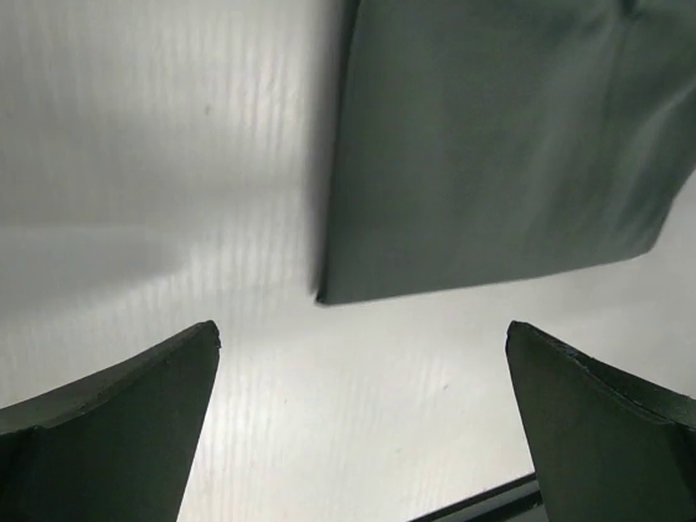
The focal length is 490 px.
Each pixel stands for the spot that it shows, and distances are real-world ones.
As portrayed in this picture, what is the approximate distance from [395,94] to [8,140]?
12.3 centimetres

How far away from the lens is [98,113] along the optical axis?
0.484ft

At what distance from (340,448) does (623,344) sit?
222 millimetres

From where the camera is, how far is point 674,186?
27.1 centimetres

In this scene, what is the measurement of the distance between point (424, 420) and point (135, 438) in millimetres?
201

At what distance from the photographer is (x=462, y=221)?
21.7 centimetres

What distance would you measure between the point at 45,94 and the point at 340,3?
0.10 meters

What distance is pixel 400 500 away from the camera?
0.946ft

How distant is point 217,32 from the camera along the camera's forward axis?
154mm

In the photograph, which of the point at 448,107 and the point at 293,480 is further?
the point at 293,480

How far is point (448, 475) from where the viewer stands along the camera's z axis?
0.989 feet

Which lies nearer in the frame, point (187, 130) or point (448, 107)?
point (187, 130)

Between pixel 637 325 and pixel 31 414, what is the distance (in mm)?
363

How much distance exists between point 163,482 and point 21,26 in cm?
12.3

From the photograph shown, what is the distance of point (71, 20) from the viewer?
5.38 inches

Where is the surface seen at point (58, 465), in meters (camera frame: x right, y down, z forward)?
(-0.044, 0.031, 0.073)

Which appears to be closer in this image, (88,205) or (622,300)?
(88,205)

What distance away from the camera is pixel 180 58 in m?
0.15

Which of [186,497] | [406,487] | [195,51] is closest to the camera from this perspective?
[195,51]

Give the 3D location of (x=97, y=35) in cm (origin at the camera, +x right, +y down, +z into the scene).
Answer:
(-7.1, -6.4, 14.0)

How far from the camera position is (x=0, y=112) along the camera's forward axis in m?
0.14

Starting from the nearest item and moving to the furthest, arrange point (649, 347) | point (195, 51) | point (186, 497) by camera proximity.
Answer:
1. point (195, 51)
2. point (186, 497)
3. point (649, 347)

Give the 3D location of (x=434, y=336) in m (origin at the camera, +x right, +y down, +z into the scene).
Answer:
(0.044, 0.039, 0.248)
